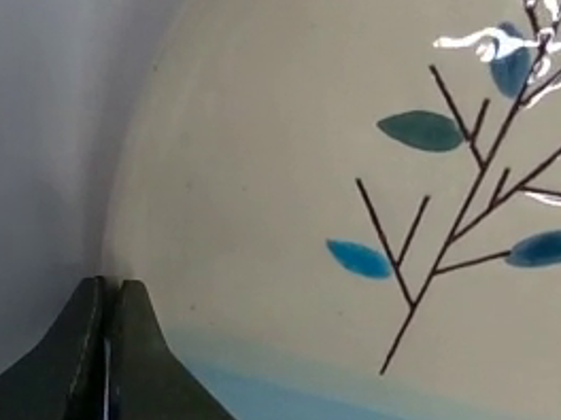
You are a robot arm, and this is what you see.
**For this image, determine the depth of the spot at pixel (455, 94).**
About 16.2 cm.

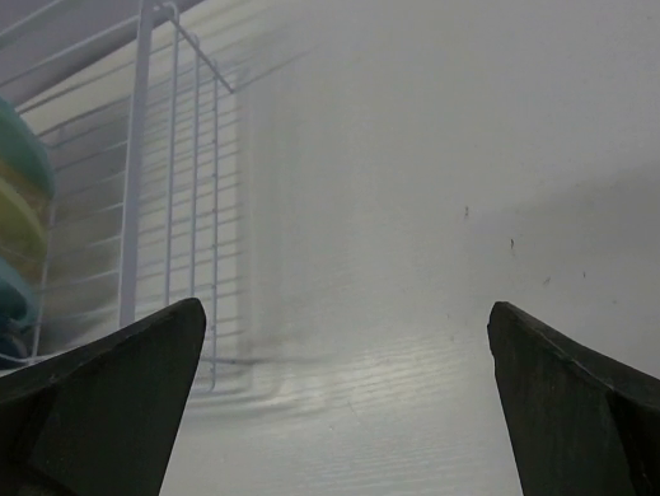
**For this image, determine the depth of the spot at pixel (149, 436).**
About 11.7 cm.

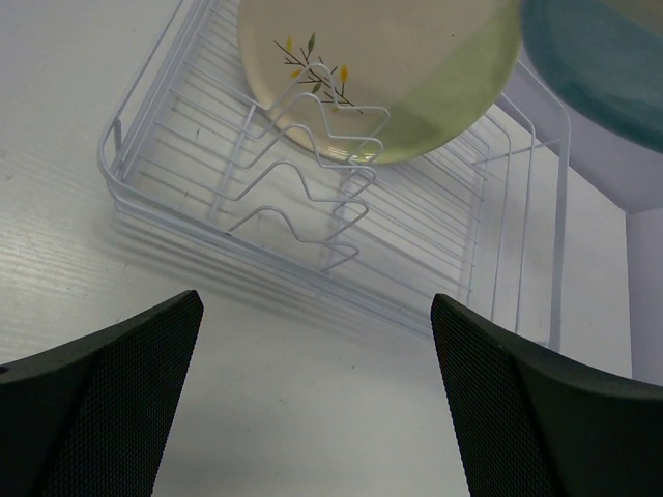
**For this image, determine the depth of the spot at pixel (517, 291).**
About 54.4 cm.

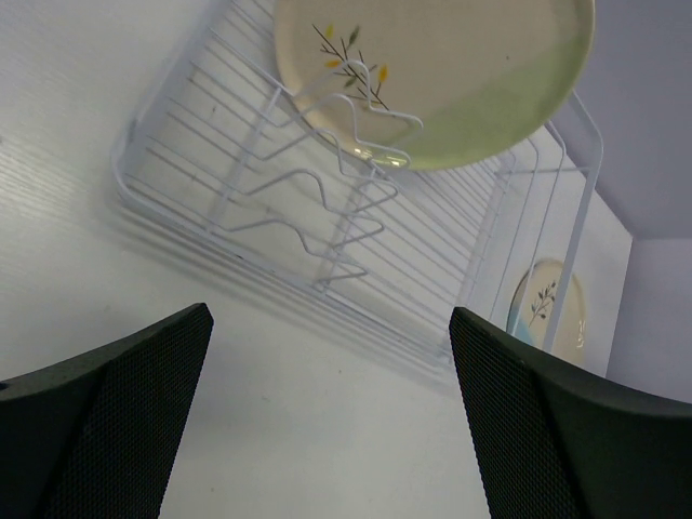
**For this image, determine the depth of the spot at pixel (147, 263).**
About 29.3 cm.

